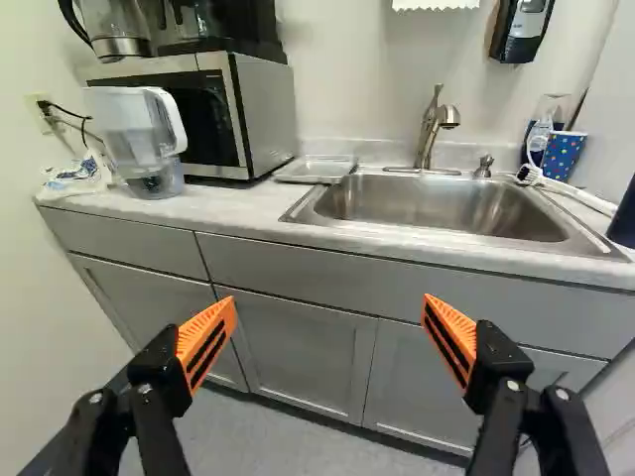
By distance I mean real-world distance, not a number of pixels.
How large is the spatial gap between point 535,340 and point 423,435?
496 millimetres

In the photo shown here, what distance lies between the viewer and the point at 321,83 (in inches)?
33.62

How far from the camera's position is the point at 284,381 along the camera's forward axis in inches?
32.66

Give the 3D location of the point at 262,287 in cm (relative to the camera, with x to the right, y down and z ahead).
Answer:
(-16.1, 9.7, 58.3)

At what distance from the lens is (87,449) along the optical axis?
79mm

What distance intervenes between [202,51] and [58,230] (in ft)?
2.277

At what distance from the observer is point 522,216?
2.062 feet

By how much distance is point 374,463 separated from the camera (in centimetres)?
78.0

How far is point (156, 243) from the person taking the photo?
60.3 cm

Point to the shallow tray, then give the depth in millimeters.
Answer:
(316,169), 855 millimeters

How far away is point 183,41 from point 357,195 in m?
0.672

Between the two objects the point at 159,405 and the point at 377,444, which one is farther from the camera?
the point at 377,444

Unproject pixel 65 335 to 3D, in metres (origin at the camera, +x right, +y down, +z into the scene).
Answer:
(-0.903, 0.303, 0.786)

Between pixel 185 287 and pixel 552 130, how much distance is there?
1.158 m

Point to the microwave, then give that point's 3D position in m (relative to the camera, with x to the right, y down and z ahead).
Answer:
[243, 109], at (-0.209, -0.343, 0.583)

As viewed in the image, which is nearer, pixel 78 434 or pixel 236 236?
pixel 78 434

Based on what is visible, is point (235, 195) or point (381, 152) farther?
point (381, 152)

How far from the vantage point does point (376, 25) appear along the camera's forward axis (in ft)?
2.401

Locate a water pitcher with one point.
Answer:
(138, 139)

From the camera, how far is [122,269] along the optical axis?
708 millimetres

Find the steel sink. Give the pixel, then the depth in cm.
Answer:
(437, 207), 81.0 cm
